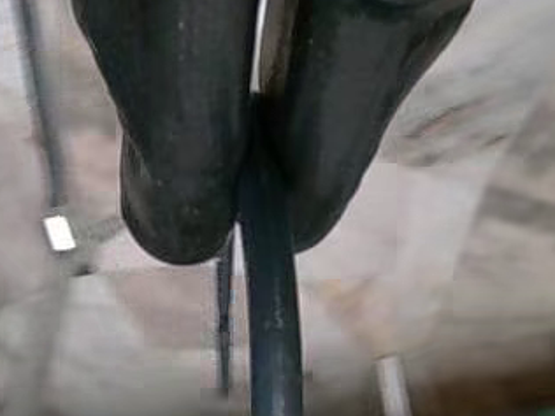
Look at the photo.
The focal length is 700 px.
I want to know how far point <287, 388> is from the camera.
2.8 inches
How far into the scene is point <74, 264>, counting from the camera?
24.5 inches
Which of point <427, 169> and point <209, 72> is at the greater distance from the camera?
point <427, 169>
